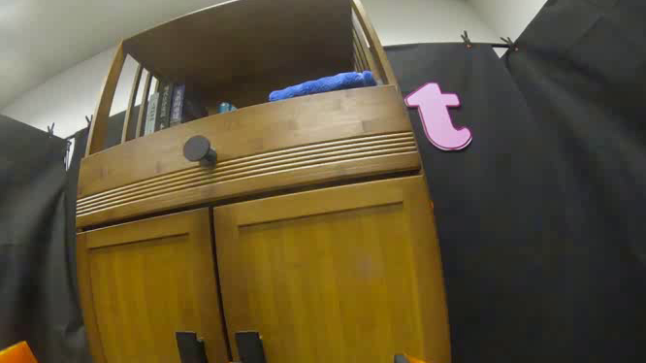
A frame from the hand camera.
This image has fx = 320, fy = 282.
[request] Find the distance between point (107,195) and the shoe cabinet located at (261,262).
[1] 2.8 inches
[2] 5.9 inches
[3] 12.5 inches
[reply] [3]
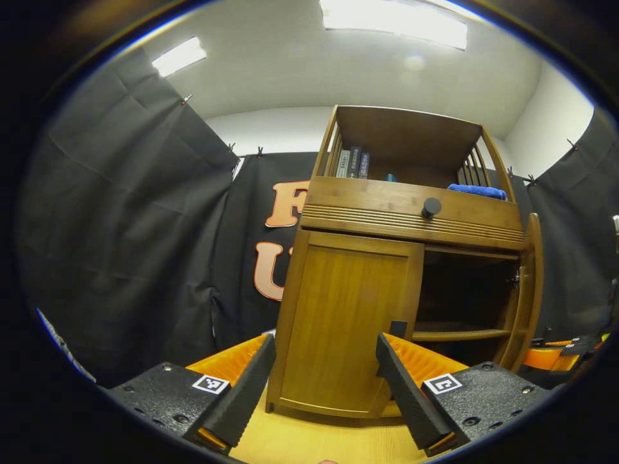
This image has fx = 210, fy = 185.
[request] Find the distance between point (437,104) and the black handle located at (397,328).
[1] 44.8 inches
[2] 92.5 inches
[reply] [2]
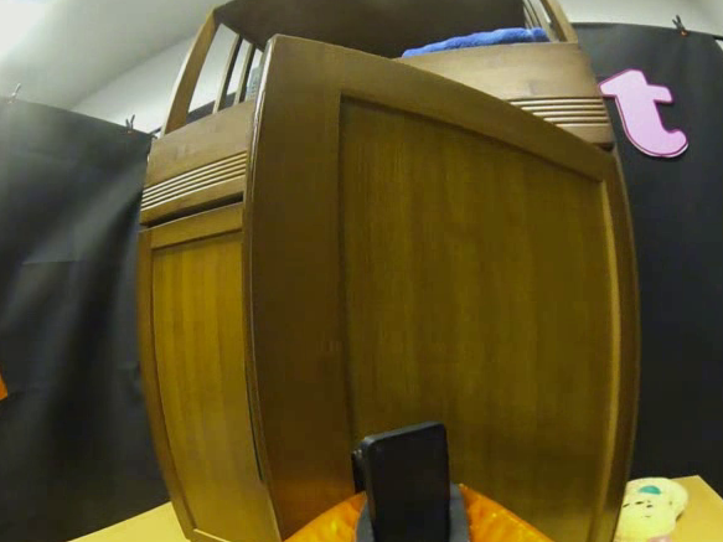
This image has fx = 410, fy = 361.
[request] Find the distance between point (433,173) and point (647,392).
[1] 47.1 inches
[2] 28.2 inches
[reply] [2]
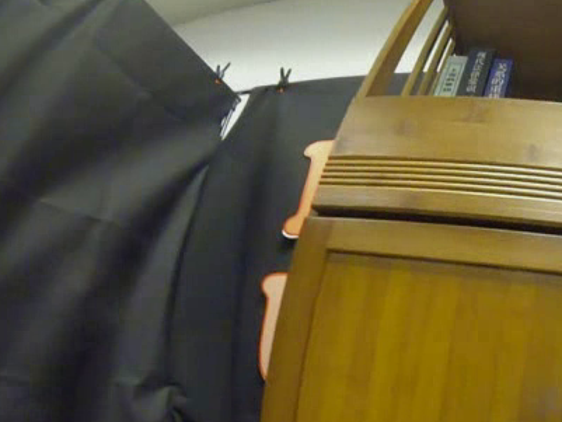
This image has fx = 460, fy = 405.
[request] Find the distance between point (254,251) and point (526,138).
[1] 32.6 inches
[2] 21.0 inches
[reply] [1]
